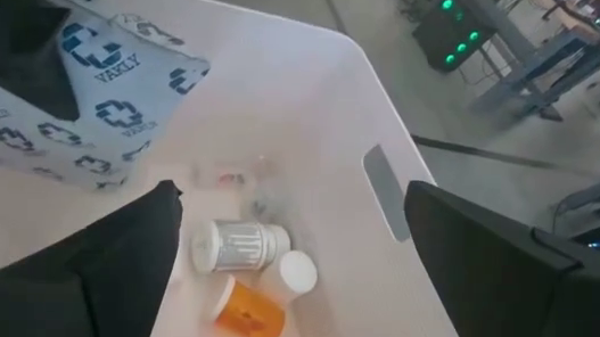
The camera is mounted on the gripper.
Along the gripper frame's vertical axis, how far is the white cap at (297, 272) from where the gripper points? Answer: In the end effector's frame, the vertical correction needed to align with the white cap at (297, 272) is 7.1in down.
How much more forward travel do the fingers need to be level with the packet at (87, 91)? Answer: 3.7in forward.
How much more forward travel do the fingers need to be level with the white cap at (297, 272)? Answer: 7.2in forward.
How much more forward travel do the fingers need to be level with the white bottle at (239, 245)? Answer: 7.9in forward.
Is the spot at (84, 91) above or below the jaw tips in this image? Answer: In the image, the spot at (84, 91) is above the jaw tips.
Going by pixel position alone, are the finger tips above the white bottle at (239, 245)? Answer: Yes.
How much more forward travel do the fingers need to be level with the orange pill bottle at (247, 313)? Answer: 6.6in forward.
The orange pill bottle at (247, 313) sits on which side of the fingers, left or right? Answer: Looks like left.
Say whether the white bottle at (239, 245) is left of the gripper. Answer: Yes
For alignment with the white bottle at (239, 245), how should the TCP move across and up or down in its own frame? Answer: It's 1.3in left and 6.5in down in the gripper's frame.
